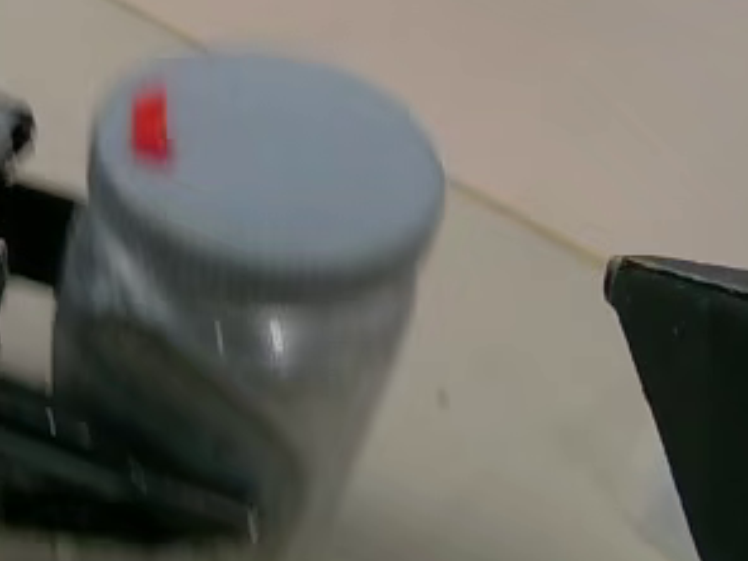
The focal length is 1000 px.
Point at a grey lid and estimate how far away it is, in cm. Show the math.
Pixel: (294, 178)
Edge pixels: (91, 162), (442, 176)
Size in the image = sqrt((442 - 91)^2 + (176 - 162)^2) = 351 px
Physical size ≈ 5.0 cm
Depth = focal length * physical size / size in the image = 1000 * 5.0 / 351 = 14.2 cm
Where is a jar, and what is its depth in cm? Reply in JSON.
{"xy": [256, 228], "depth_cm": 13.1}
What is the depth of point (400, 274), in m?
0.136
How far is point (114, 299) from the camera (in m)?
0.143
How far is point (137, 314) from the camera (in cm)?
14.0
